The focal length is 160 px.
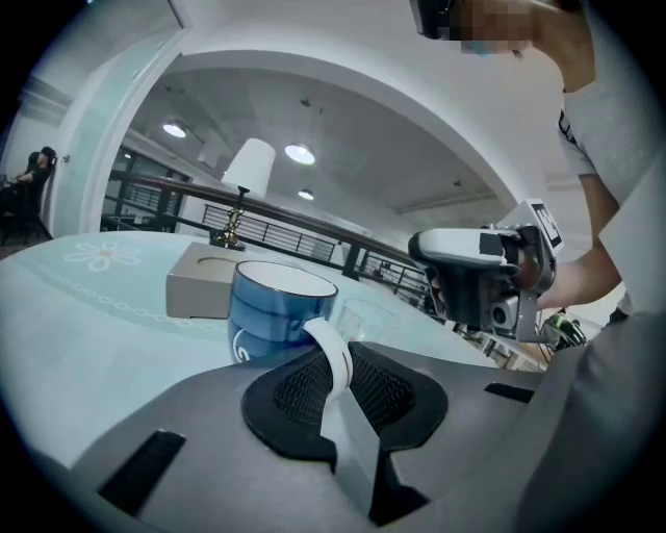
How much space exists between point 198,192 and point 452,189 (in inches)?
178.83

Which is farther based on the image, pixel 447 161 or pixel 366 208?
pixel 366 208

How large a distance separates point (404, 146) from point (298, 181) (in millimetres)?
3295

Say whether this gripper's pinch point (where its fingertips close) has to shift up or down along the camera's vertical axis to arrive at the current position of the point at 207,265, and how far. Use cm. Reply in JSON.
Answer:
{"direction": "up", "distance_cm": 5.4}

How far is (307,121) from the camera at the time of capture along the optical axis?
2427mm

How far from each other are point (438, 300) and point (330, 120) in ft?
11.482

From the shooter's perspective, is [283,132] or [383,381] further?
[283,132]

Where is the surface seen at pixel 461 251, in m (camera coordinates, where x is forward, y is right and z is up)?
(0.109, 0.101, 0.012)

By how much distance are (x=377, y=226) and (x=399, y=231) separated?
37.98 inches

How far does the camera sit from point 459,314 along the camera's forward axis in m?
0.145

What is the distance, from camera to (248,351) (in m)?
0.090

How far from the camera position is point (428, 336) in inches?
12.48

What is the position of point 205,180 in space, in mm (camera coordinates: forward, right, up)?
(3735, -4134, 2694)

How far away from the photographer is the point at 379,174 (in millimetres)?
3679

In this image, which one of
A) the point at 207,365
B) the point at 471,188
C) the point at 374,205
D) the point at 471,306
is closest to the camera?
the point at 207,365

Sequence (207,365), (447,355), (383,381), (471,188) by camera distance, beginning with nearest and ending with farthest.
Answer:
(383,381) < (207,365) < (447,355) < (471,188)

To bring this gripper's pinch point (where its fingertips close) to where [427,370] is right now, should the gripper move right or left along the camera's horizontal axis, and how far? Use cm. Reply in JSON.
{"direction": "right", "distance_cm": 3.2}

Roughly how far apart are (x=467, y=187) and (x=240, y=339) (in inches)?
172.79

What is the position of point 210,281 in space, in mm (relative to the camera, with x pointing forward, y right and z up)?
(138, -132, -16)

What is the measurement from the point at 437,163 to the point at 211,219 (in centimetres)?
647.9

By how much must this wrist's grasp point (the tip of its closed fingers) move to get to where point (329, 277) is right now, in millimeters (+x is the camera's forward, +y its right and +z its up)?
(502, -39, 10)

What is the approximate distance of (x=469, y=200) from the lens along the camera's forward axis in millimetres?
3032

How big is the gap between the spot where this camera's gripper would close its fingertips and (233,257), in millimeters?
238

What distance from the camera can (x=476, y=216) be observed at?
137.33 inches

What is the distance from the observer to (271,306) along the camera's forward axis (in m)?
0.083

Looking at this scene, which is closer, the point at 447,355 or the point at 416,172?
the point at 447,355

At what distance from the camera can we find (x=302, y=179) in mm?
4505
